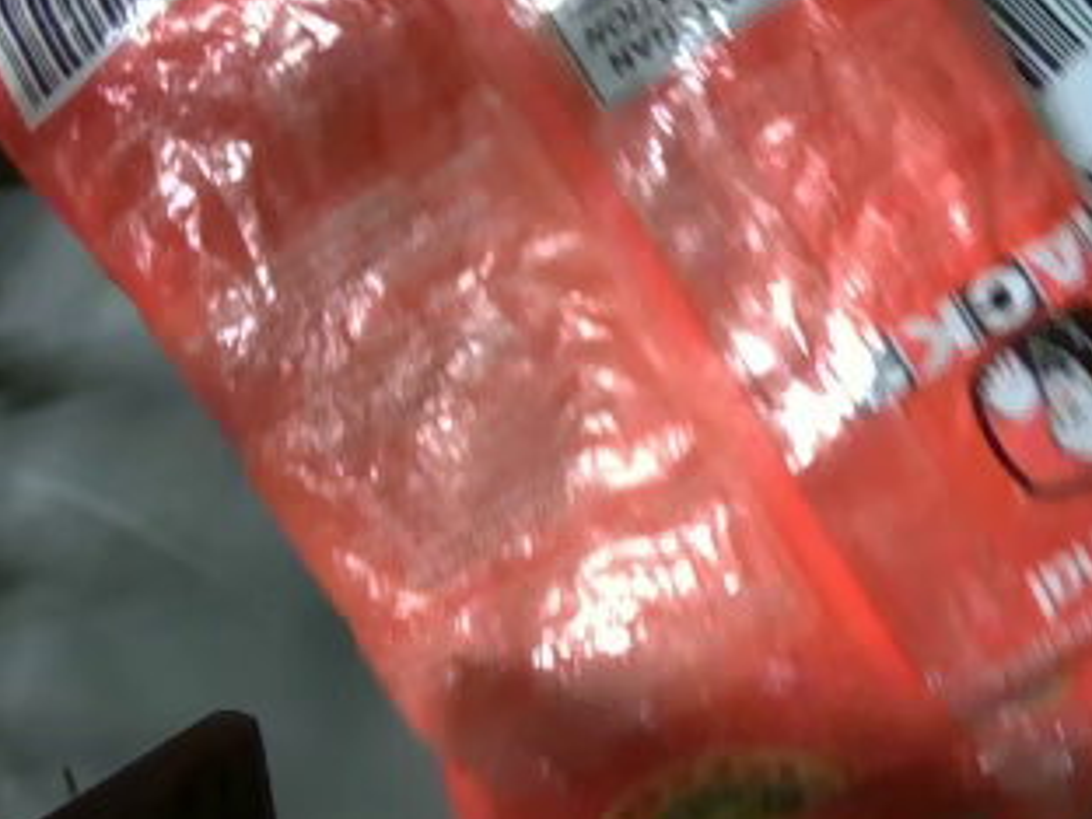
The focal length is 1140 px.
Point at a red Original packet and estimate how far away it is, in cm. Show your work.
Pixel: (484, 78)
Opposite edges: (287, 531), (999, 53)
Span in pixels = √((999 - 287)² + (531 - 53)²) = 858 px
Real span ≈ 8.9 cm
Depth = focal length · real span / span in pixels = 1140 · 8.9 / 858 = 11.8 cm
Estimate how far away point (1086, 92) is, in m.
0.133
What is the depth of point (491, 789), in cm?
12.4
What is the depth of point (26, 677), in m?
0.162
